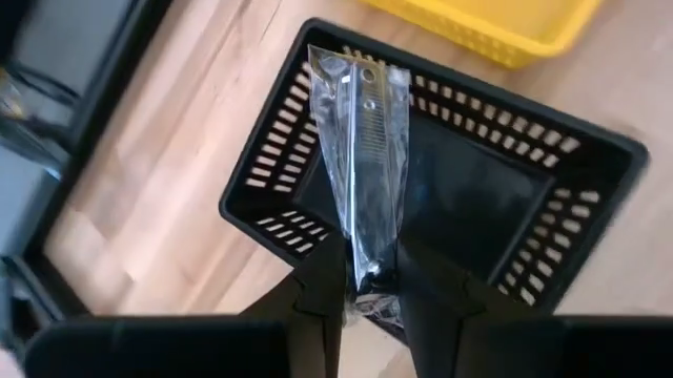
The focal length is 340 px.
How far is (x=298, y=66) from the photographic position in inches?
6.72

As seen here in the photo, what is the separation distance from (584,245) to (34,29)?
44.7 centimetres

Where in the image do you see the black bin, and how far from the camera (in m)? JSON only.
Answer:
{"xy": [442, 200], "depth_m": 0.190}

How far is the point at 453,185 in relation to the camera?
0.188 m

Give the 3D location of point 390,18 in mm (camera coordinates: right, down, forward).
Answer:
(31, -106, 207)

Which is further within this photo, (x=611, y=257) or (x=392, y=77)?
(x=611, y=257)

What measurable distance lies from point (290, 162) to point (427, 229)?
0.292ft

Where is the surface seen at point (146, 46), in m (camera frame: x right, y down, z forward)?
(-0.157, -0.119, 0.274)

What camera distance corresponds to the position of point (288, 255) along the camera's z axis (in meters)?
0.166

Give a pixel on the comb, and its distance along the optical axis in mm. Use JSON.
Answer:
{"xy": [365, 158], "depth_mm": 99}

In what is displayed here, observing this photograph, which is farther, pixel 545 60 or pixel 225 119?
pixel 225 119

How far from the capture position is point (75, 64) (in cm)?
28.4

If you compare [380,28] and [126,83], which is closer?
[380,28]

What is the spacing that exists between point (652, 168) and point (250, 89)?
0.769 ft

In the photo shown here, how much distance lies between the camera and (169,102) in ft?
0.872

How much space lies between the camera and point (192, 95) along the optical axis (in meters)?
0.258

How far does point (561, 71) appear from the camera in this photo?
6.88 inches

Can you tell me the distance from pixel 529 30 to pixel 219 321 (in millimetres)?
206

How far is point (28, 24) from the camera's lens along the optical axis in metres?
0.312
